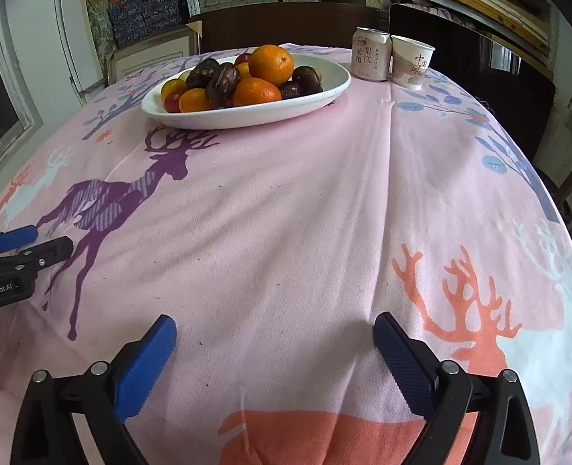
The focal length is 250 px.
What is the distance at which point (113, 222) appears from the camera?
16.2cm

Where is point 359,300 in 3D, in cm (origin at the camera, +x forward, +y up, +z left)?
(11.9, -3.5, -3.8)

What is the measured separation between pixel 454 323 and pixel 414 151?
0.511ft

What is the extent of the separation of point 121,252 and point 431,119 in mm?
344

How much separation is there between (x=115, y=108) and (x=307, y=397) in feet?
1.656

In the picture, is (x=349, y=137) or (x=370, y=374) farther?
(x=349, y=137)

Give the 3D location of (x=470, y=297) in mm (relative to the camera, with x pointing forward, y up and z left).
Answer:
(116, -37, -113)

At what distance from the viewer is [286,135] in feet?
0.704

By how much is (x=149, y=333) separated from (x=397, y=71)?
1.457ft

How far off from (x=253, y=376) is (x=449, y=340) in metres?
0.104

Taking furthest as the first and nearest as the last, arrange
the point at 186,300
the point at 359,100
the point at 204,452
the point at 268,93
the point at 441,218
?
the point at 359,100
the point at 268,93
the point at 441,218
the point at 186,300
the point at 204,452

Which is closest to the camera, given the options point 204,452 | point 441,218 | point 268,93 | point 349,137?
point 204,452

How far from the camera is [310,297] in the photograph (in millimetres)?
121

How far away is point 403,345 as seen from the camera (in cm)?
7.9

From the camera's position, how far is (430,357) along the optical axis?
0.069 metres

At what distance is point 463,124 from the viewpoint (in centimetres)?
23.3

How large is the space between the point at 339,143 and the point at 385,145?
45 millimetres

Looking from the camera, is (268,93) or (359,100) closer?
(268,93)

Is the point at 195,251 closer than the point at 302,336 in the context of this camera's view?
No

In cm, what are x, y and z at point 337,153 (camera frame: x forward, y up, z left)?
(19.7, 6.7, -4.4)

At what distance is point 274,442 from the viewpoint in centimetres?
7.7

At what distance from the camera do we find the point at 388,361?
0.090 metres

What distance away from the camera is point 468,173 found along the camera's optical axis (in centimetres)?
17.6
